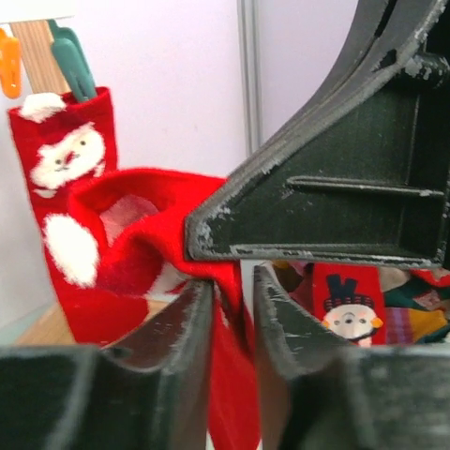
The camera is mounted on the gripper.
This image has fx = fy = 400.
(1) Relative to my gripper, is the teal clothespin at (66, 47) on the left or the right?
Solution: left
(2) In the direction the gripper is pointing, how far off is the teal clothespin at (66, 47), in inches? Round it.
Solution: 6 in from the fingertips.
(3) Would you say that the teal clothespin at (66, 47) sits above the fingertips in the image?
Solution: Yes.
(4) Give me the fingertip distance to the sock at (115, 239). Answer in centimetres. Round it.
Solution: Estimated at 5 cm.
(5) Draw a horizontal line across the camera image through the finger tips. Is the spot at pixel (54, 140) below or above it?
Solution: The spot at pixel (54, 140) appears above the finger tips in the camera image.
